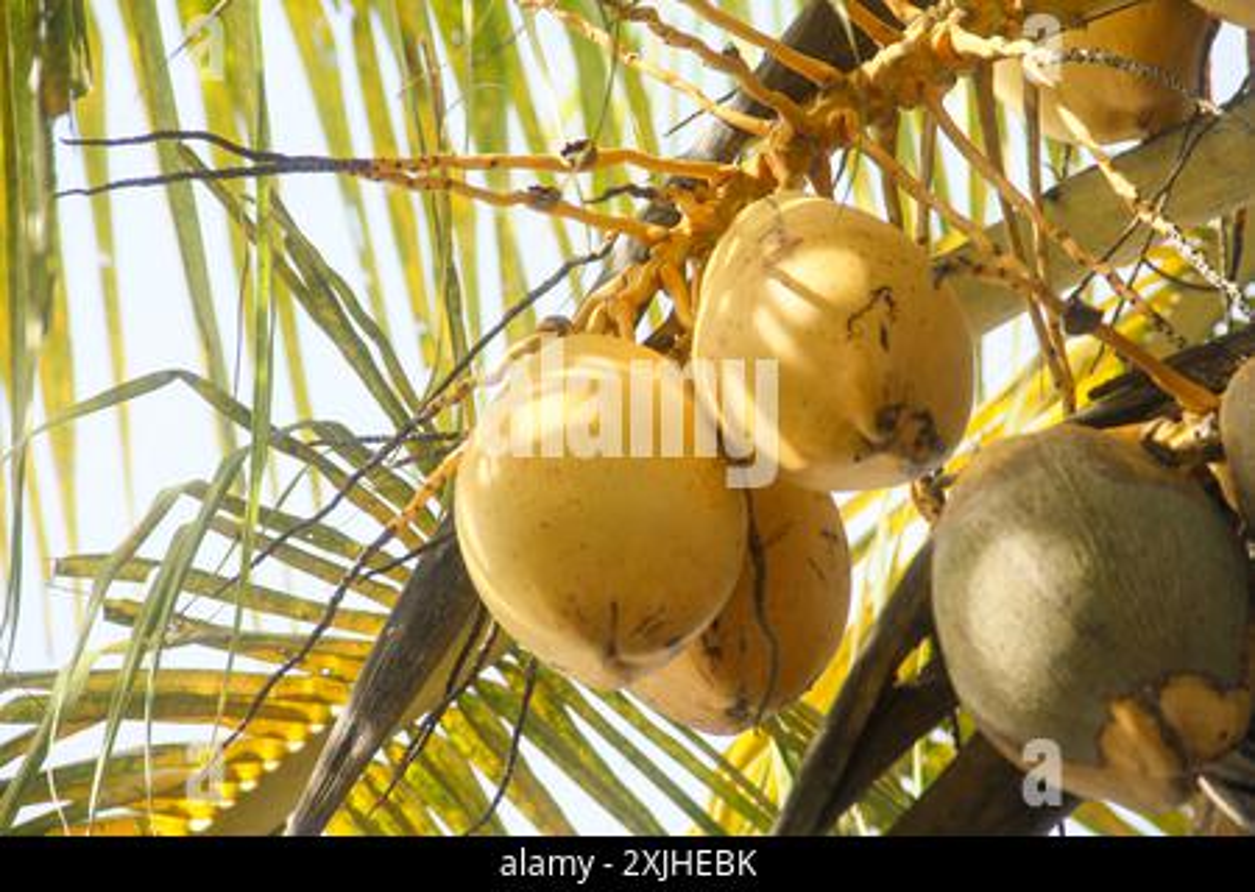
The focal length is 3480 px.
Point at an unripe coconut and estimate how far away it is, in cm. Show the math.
Location: (1094, 614)
Opposite edges: (1005, 441), (1186, 795)
Apparent size = √((1186 − 1005)² + (795 − 441)²) = 398 px
Physical size ≈ 22.0 cm
Depth = focal length × physical size ÷ apparent size = 3480 × 22.0 ÷ 398 = 192.4 cm
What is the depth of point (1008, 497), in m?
1.966
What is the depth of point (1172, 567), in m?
1.916
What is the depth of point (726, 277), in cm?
205.7
